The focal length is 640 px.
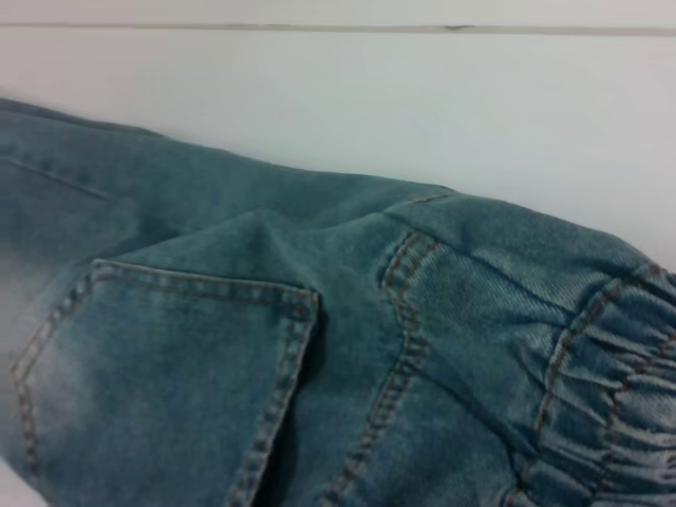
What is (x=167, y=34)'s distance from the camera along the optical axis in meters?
0.427

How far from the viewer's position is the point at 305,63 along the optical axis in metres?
0.371

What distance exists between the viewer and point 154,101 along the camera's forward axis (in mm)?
402

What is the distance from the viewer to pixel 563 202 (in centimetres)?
28.0

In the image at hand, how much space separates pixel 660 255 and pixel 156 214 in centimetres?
24.5

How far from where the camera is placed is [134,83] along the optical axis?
417mm

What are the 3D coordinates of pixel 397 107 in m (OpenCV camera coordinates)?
(0.028, -0.077, 0.334)

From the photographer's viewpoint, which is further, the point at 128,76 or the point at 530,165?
the point at 128,76

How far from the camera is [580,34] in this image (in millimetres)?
316

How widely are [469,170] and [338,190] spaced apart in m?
0.064

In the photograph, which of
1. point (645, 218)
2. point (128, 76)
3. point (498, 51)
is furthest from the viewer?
point (128, 76)

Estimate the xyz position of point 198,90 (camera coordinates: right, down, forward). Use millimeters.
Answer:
(-90, -101, 393)

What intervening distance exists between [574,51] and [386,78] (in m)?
0.095

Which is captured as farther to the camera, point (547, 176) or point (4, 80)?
point (4, 80)

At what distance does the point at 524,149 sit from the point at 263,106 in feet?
0.499

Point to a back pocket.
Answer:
(170,370)

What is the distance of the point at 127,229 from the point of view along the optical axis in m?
0.345

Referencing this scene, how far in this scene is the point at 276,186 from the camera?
0.330 m
